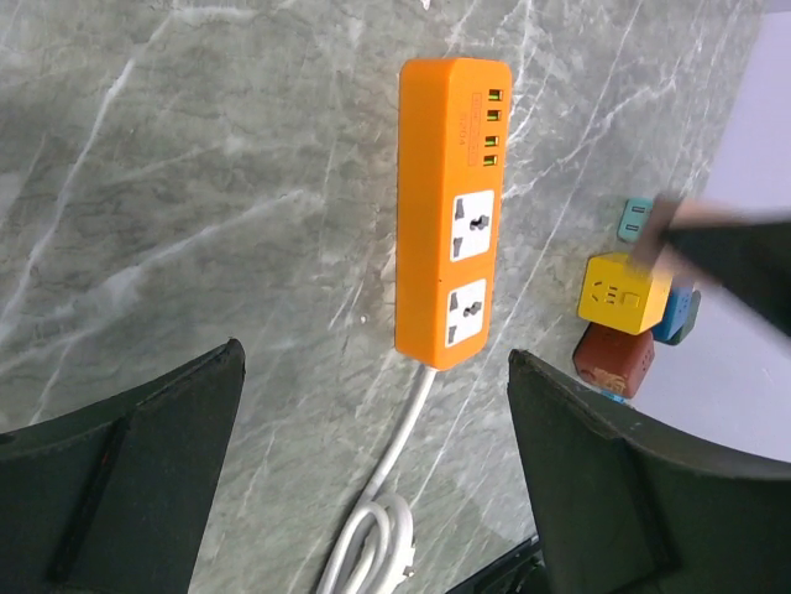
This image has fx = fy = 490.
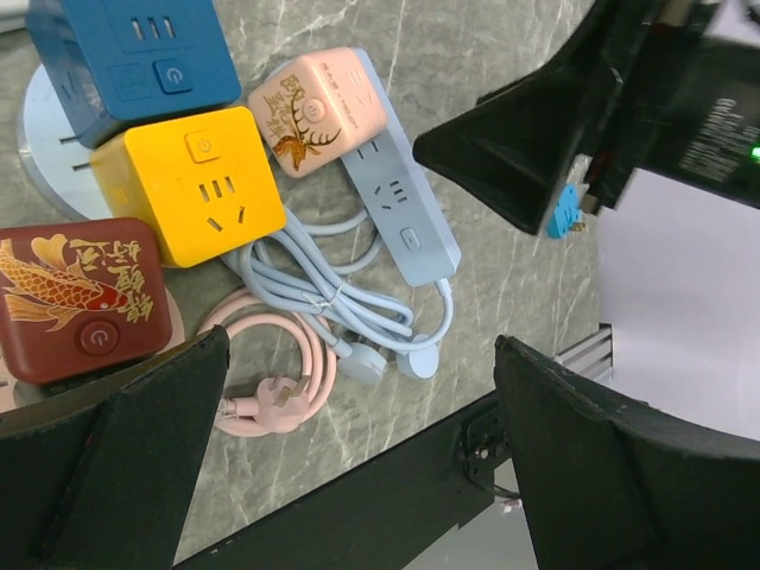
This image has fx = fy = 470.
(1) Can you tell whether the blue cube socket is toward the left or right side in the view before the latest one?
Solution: Right.
